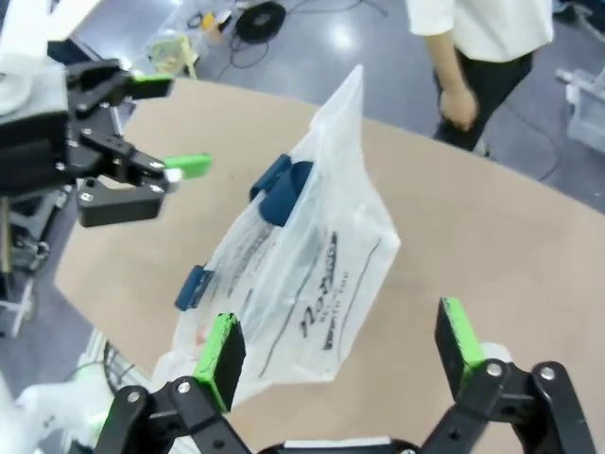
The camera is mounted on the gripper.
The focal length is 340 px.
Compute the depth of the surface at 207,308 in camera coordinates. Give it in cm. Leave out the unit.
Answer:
28.4
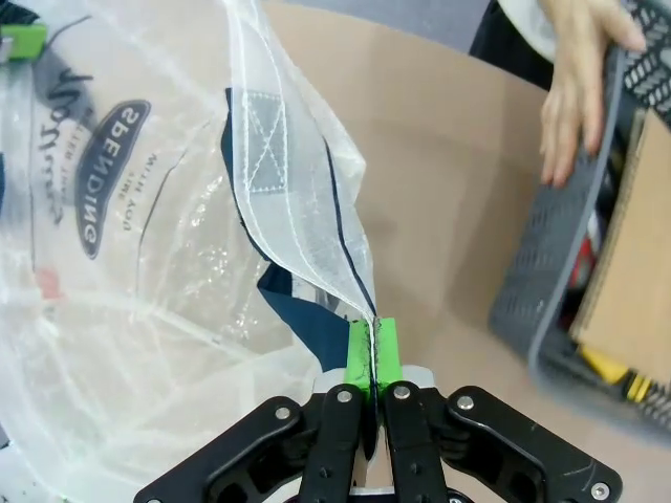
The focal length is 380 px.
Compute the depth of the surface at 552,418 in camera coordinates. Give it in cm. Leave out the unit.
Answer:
29.0
